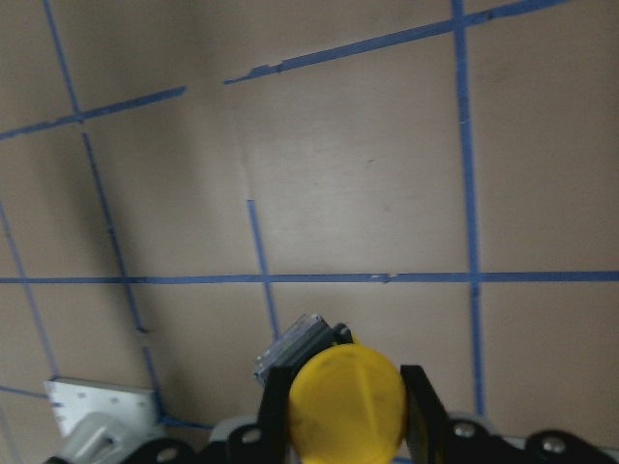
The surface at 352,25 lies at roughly 0.43 m from the camera.
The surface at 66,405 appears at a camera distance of 0.81 m.
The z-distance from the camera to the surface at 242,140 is 0.51 m.
